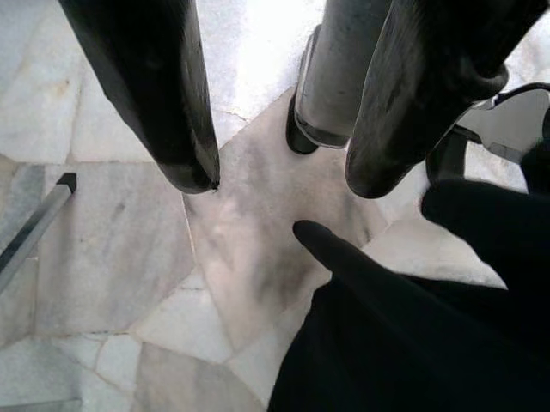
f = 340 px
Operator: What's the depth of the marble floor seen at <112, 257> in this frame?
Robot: 23.9 inches
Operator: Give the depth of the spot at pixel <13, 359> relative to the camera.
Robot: 23.5 inches
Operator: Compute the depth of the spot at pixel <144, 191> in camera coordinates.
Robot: 23.5 inches
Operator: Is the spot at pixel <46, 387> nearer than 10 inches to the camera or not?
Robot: No
